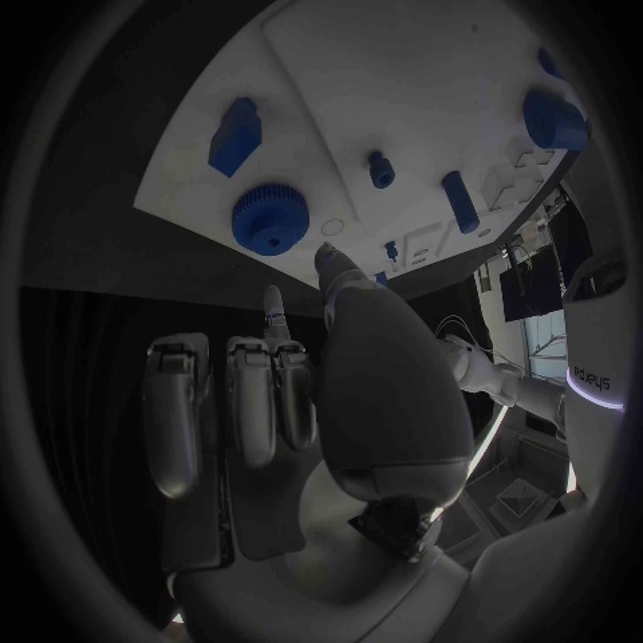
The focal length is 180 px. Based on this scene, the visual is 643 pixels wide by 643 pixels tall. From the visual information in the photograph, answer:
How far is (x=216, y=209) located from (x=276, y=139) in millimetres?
62

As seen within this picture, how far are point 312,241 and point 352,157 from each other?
0.102 m

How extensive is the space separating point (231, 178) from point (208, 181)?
0.015 metres

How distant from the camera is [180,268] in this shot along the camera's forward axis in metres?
0.160

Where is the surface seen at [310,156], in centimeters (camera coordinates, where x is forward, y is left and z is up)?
(9.2, 0.5, 8.1)

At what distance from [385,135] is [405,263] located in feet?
0.768

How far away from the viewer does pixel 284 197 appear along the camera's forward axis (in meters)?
0.105

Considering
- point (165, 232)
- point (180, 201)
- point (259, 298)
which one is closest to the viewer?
point (180, 201)

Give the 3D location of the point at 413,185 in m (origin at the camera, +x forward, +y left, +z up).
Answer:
(0.108, -0.071, 0.081)

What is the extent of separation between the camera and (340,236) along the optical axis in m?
0.184

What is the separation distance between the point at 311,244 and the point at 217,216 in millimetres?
100

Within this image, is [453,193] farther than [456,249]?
No

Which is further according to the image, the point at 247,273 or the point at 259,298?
the point at 259,298

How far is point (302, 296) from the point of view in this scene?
0.354 metres

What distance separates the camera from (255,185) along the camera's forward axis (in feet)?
0.333

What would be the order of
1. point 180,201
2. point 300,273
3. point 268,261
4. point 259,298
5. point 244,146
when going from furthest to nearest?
point 259,298
point 300,273
point 268,261
point 180,201
point 244,146

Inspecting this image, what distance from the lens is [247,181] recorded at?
0.097m

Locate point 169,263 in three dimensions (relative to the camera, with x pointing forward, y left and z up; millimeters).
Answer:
(145, 154, 49)

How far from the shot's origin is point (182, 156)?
6.5 cm

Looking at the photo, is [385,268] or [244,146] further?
[385,268]

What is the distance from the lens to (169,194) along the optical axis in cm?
8.1

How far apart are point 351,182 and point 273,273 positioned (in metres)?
0.158

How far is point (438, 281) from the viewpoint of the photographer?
52.1cm
